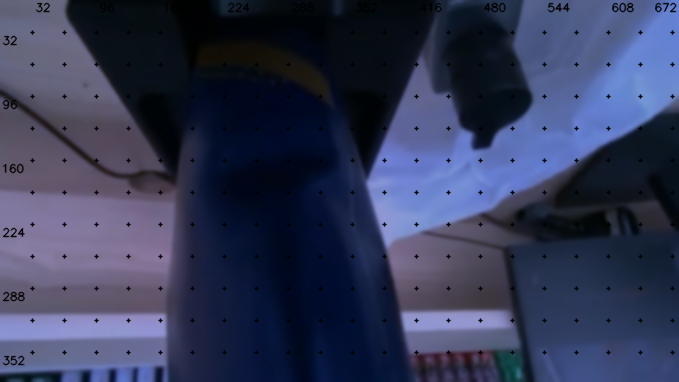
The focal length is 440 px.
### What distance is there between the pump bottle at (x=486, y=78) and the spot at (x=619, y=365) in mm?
376 millimetres

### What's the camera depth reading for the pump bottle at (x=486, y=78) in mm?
186 millimetres

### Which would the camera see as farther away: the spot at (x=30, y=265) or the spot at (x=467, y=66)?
the spot at (x=30, y=265)

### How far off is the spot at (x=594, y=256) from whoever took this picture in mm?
453 millimetres

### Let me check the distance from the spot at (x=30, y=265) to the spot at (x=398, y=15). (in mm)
454 millimetres

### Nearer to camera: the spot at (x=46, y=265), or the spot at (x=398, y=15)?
the spot at (x=398, y=15)

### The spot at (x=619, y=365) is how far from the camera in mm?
422 millimetres

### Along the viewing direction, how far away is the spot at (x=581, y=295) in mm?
437 millimetres

